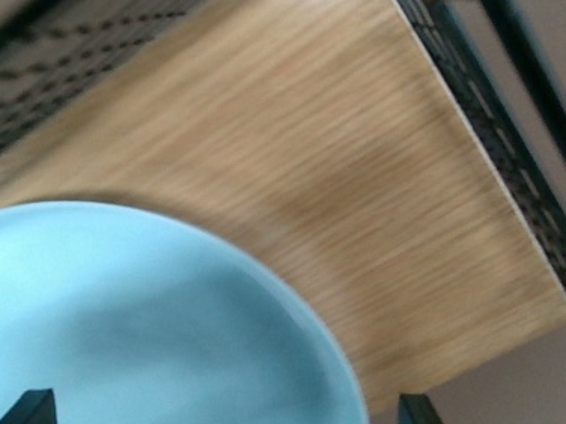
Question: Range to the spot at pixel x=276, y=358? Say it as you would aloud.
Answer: twenty centimetres

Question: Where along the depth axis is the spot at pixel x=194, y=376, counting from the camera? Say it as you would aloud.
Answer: twenty-one centimetres

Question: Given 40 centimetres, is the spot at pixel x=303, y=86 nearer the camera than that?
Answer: yes

